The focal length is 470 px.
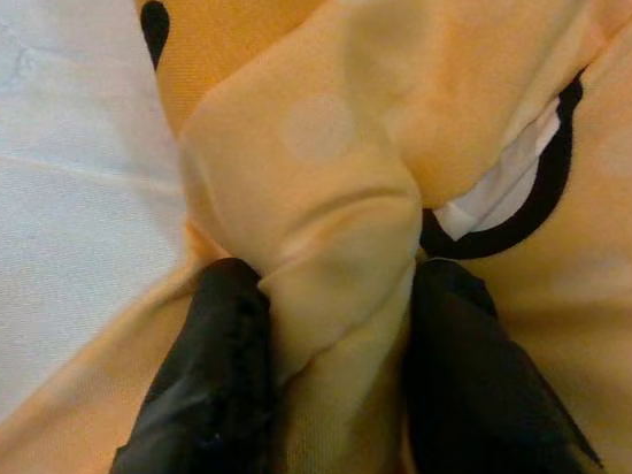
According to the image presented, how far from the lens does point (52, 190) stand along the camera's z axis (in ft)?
0.319

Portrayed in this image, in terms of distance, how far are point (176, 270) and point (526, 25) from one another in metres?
0.078

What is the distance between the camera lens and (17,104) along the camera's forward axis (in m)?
0.104

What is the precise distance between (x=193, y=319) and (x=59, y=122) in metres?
0.064

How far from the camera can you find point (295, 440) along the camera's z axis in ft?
0.225

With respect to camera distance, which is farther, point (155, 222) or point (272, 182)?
point (155, 222)

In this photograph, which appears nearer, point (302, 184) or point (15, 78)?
point (302, 184)

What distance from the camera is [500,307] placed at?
0.091 meters

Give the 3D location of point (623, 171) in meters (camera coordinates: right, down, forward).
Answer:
(0.056, -0.012, 0.088)

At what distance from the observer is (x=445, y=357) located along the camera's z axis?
0.218 feet

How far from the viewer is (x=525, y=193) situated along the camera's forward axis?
0.300 ft

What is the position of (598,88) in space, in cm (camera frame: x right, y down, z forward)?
(5.3, -2.8, 9.0)

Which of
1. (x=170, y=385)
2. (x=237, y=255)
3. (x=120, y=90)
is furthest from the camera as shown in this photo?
(x=120, y=90)

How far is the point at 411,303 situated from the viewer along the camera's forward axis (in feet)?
0.248

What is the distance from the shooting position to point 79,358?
8.9 centimetres

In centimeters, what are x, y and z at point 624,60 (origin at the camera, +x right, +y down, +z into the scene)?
(5.7, -3.3, 9.0)

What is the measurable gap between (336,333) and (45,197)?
0.230 feet

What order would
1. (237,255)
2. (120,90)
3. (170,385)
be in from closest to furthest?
(170,385) < (237,255) < (120,90)

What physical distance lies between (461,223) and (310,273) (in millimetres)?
39

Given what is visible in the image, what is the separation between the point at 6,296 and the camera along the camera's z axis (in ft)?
0.307

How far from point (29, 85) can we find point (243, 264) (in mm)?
72

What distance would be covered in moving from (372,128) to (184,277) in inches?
1.87
